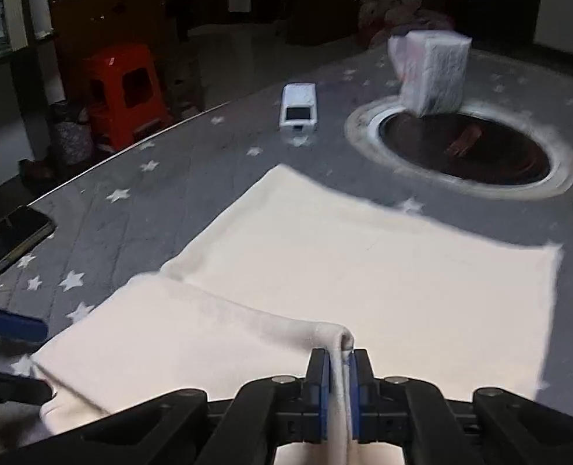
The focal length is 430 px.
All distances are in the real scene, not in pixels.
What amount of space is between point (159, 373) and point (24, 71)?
6.252ft

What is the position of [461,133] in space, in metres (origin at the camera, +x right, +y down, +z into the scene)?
(0.239, -0.140, 0.555)

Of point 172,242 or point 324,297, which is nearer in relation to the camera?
point 324,297

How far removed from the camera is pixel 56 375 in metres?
0.229

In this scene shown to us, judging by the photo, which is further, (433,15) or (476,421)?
(433,15)

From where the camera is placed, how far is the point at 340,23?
3875 millimetres

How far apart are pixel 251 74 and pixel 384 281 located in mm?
2966

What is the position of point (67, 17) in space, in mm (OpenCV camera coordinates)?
(-1105, -1056, 1747)

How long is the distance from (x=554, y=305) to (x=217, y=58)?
3652mm

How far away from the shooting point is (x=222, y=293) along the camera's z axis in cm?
31.3

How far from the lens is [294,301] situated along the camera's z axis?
0.998 ft

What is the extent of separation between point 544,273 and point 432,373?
15.0cm

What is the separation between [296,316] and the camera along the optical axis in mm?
291

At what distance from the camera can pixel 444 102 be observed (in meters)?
0.599

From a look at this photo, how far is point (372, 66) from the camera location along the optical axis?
804 mm

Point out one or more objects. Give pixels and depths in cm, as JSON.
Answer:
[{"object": "red stool", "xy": [128, 92], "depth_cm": 197.7}]

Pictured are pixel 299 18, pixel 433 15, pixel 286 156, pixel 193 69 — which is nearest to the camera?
pixel 286 156

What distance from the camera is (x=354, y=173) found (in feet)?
1.502
